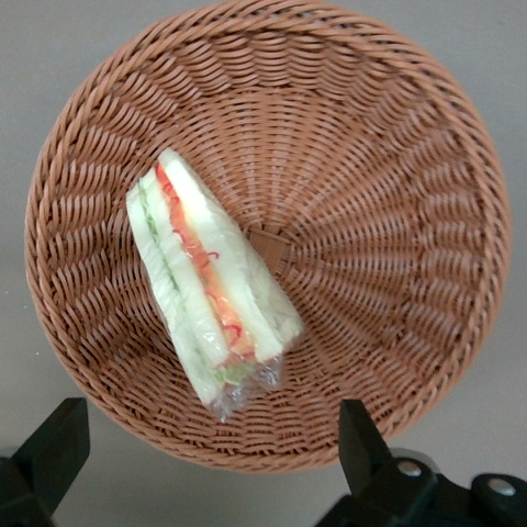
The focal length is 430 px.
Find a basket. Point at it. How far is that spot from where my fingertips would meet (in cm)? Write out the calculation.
Where the fingertips would meet: at (217, 405), depth ≈ 16.3 cm
Basket: at (422, 220), depth ≈ 28.8 cm
Forward = object depth - fingertip depth = 28.8 - 16.3 = 12.5 cm
Right of the fingertips ≈ 12.9 cm
Down from the fingertips ≈ -8.6 cm
Straight-line distance = √(forward² + right² + down²) = √(12.5² + 12.9² + (-8.6)²) = 19.9 cm
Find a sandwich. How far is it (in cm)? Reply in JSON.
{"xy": [208, 292], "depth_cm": 20.8}
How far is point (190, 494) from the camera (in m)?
0.362
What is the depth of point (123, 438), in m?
0.348
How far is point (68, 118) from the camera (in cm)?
23.6
